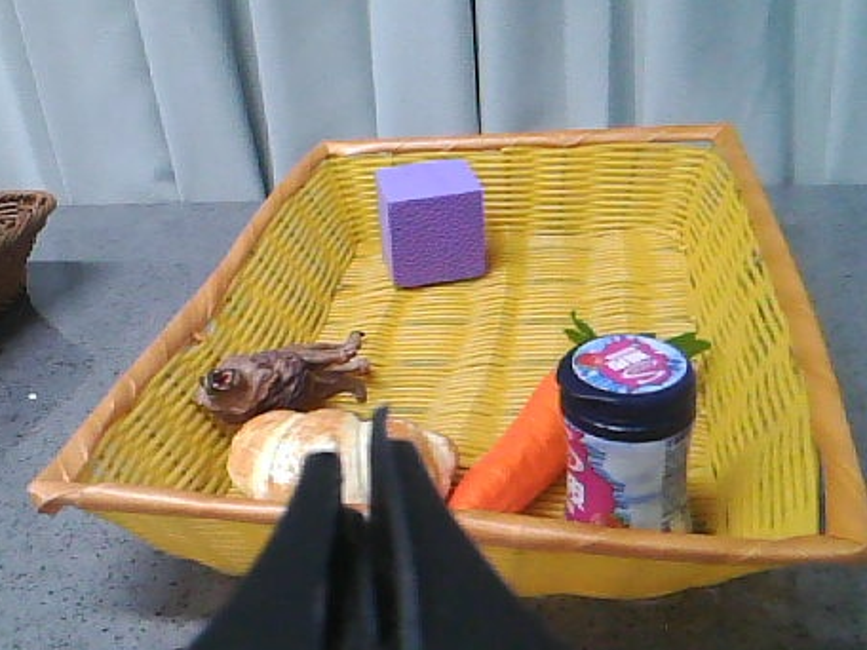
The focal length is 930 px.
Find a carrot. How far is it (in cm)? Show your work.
Location: (525, 449)
Endpoints: (501, 437), (556, 484)
Apparent size = √((556 − 501)² + (484 − 437)²) = 72 px
Actual size ≈ 2.9 cm
Distance = focal length × actual size ÷ apparent size = 930 × 2.9 ÷ 72 = 37.5 cm
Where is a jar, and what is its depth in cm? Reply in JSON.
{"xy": [622, 428], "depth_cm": 32.9}
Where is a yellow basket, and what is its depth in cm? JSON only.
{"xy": [655, 540], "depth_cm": 29.6}
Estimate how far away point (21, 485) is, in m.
0.468
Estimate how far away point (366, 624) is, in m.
0.098
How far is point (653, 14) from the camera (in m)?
0.705
